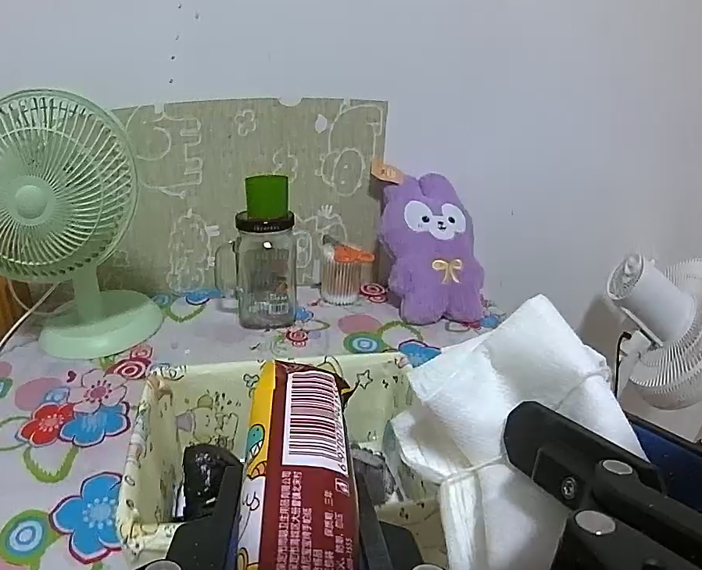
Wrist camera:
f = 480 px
Q: Between the green fan at pixel (x=43, y=203) and the jar at pixel (x=266, y=274), what's closest to the camera?
A: It looks like the green fan is nearer.
Q: Looking at this photo, what's the depth of the purple plush at pixel (x=430, y=250)?
A: I'd estimate 64.1 cm.
Q: Tell me how far into the scene pixel (x=587, y=311) sits, measured from the camera.
A: Around 90.3 cm.
Q: What depth does the camera see the fabric bin at pixel (x=148, y=438) at?
A: 27.5 cm, roughly.
Q: When you look at this picture and think about how far things are from the camera, which would you say is nearer, pixel (x=21, y=354) or pixel (x=346, y=231)?
A: Looks like pixel (x=21, y=354).
Q: ok so pixel (x=9, y=104) and pixel (x=410, y=241), which one is further away from the camera in this shot
A: I think pixel (x=410, y=241).
Q: How far apart, point to point, are the purple plush at pixel (x=430, y=250) and the fabric bin at pixel (x=148, y=438)?
A: Roughly 45.8 cm.
Q: Which would the camera see as farther away: pixel (x=105, y=501) or pixel (x=27, y=78)?
A: Pixel (x=27, y=78) is the more distant one.
